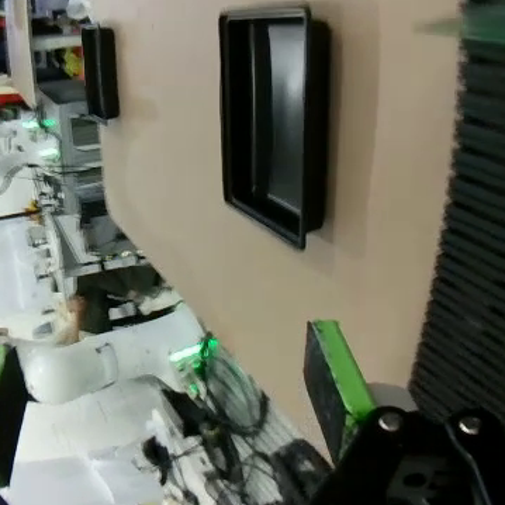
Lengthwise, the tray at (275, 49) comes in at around 19.5cm.
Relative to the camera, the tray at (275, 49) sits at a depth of 43.6cm.
